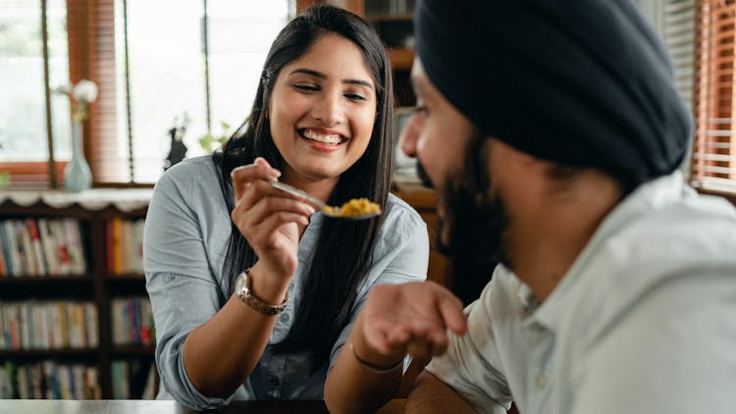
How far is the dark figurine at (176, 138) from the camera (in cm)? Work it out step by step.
Edge pixels: (185, 112), (165, 171)
True size: about 31.6 cm
Size in the image = sqrt((185 - 165)^2 + (171 - 112)^2) = 62 px
Focal length: about 670 px
Distance from the camera = focal length * true size / size in the image = 670 * 31.6 / 62 = 341.5 cm
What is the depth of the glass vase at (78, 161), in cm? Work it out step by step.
Edge pixels: (78, 122), (78, 192)
True size: about 36.0 cm
Size in the image = 192 - 122 = 70 px
Distance from the camera = focal length * true size / size in the image = 670 * 36.0 / 70 = 344.6 cm
